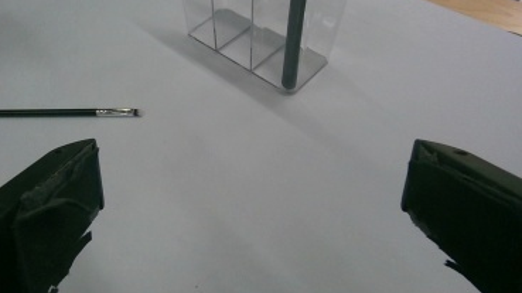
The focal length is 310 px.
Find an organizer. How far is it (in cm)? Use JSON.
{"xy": [244, 2], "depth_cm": 21.5}
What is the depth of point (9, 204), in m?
0.06
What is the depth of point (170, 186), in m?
0.21
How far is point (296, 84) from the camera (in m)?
0.24
